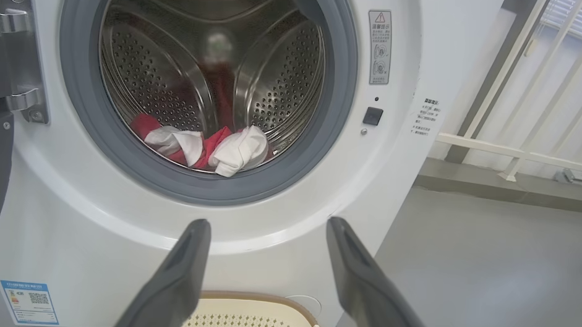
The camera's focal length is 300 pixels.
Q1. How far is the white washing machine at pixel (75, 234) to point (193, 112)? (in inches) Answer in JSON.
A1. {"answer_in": 16.2}

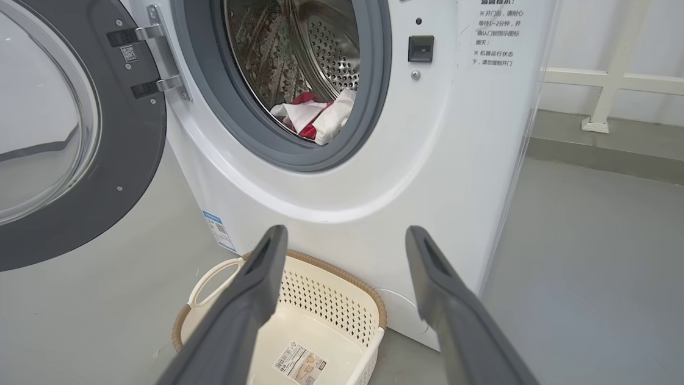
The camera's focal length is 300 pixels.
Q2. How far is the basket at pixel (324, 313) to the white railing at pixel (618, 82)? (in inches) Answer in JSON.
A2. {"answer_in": 42.1}

